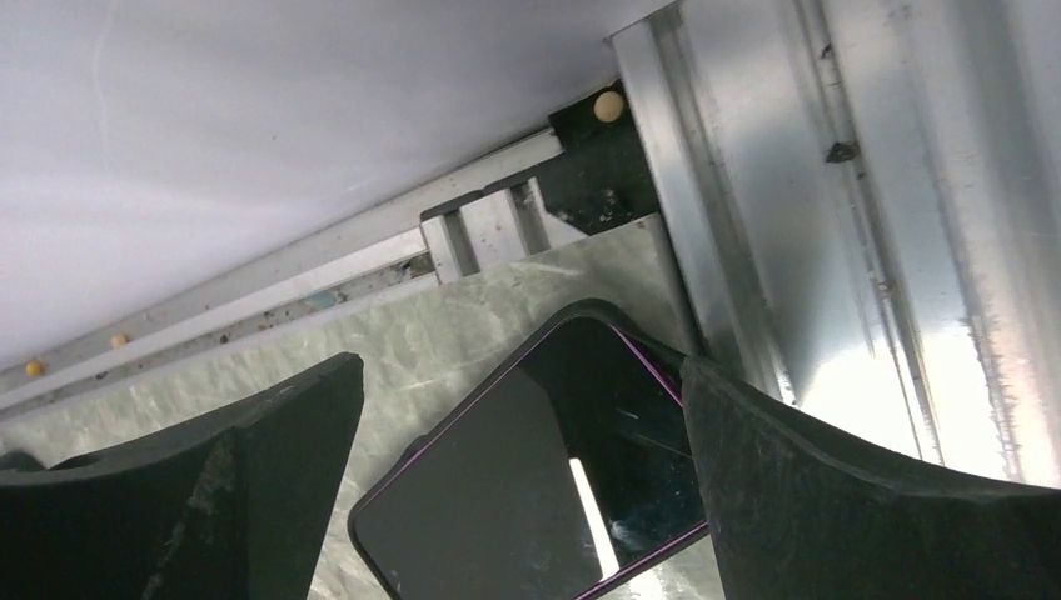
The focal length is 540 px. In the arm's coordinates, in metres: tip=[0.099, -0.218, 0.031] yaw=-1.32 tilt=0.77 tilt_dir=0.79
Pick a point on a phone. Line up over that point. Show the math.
Phone: at (536, 500)
Where the gripper would land: (547, 346)
Gap right in the image ≈ -0.005 m
Gap up in the image ≈ -0.055 m
Image right, in the arm's axes = (cos(yaw), sin(yaw)) = (cos(-1.32), sin(-1.32)) = (0.248, -0.969)
Image up, in the arm's axes = (-sin(yaw), cos(yaw)) = (0.969, 0.248)
Move = gap right · image right + gap up · image up = -0.005 · (0.248, -0.969) + (-0.055) · (0.969, 0.248) = (-0.055, -0.009) m
Goal = tip + move = (0.099, -0.218) + (-0.055, -0.009) = (0.044, -0.227) m
Distance to move = √((-0.055)² + (-0.009)²) = 0.056 m
Lined up before moving (within 0.02 m)? 0.056 ≥ 0.02, so no
